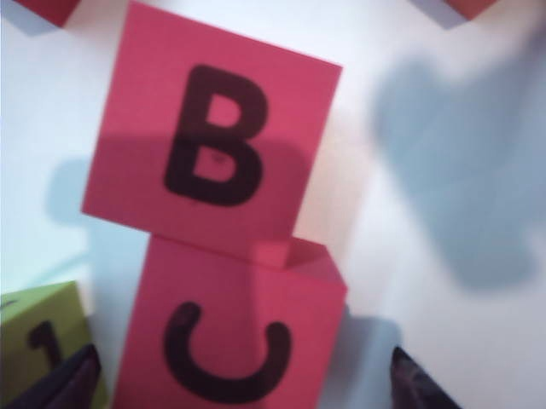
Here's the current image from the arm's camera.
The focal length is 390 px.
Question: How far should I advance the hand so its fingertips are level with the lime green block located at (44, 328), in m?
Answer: 0.025 m along the approach axis.

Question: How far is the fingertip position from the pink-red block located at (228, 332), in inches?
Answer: I estimate 0.3 in.

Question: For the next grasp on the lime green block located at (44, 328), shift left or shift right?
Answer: My answer: left.

